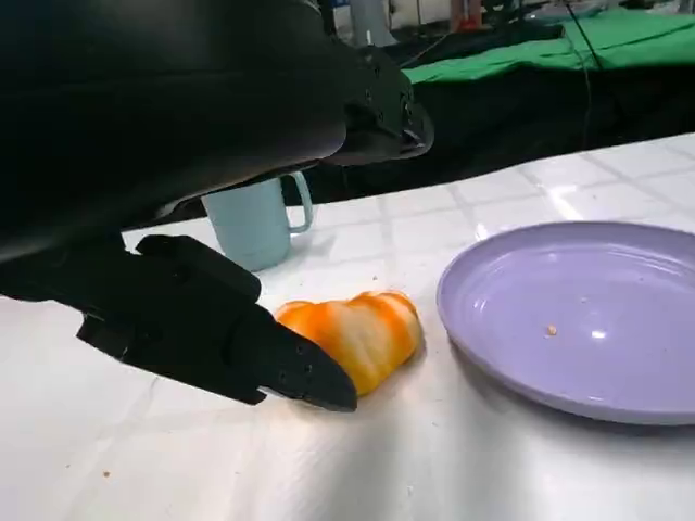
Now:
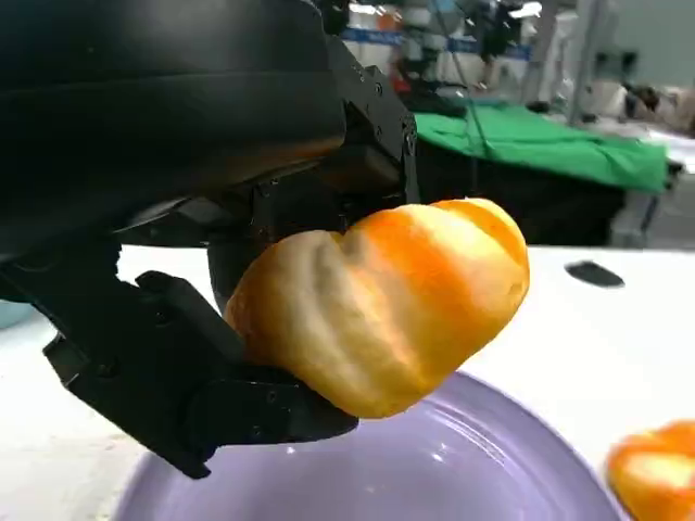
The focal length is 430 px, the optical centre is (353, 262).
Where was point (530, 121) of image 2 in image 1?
[635, 19]
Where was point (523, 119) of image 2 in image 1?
[628, 20]
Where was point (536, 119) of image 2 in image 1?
[641, 16]
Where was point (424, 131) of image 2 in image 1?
[530, 58]
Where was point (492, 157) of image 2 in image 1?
[604, 66]
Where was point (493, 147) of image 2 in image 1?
[604, 55]
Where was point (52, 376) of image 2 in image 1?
[328, 281]
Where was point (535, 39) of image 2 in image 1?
out of view
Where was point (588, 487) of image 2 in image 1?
out of view
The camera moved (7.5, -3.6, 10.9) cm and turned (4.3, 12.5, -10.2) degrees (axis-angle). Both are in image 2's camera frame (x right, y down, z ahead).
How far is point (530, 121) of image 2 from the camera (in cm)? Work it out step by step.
Match in image 1: (635, 19)
Lens distortion: small
Corrected for the turn = (635, 19) rotated by (-4.3, -12.5, 10.2) degrees = (539, 122)
Shift in x = 539 - 530 = 9 px, too small to triangulate
Estimated depth ≈ 94.6 cm
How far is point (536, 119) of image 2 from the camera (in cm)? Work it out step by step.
Match in image 1: (641, 16)
Lens distortion: small
Corrected for the turn = (641, 16) rotated by (-4.3, -12.5, 10.2) degrees = (544, 121)
Shift in x = 544 - 536 = 8 px, too small to triangulate
Estimated depth ≈ 97.4 cm
